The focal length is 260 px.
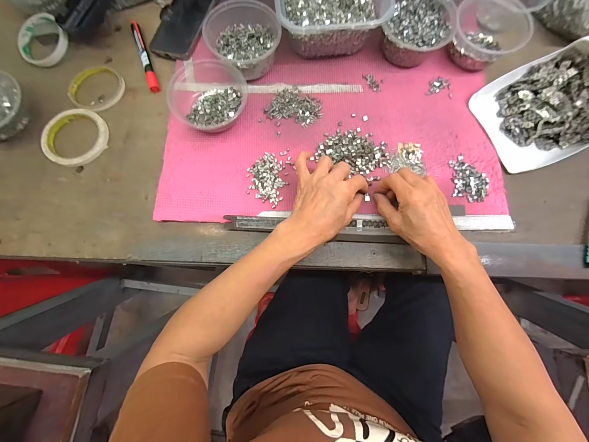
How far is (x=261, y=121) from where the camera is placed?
411 mm

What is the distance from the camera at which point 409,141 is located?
1.328 feet

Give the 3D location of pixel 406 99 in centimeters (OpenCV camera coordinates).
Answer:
(18.6, -20.0, 42.2)

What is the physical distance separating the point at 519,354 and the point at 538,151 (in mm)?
320

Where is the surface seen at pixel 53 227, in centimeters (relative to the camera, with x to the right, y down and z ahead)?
(-35.9, 0.9, 38.0)

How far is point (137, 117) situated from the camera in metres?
0.422

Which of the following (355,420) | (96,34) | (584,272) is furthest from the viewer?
(96,34)

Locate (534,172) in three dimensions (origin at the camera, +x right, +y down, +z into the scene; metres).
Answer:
(0.374, -0.076, 0.398)

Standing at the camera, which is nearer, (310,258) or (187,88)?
(310,258)

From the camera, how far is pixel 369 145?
395 millimetres

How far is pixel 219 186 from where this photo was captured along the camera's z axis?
386 mm

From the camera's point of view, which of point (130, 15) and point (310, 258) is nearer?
point (310, 258)

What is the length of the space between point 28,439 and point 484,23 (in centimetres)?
96.9

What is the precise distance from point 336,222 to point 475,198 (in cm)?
23.3

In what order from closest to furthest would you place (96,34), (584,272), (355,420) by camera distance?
(355,420) < (584,272) < (96,34)

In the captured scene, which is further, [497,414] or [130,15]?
[130,15]

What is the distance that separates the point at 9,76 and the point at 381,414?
743mm

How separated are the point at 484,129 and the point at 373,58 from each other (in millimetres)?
216

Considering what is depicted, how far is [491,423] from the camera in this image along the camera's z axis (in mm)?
304

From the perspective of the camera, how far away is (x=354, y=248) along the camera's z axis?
0.381m

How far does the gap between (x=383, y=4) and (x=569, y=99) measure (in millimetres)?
308

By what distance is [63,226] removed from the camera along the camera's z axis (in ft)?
1.241

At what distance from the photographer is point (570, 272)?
0.363m
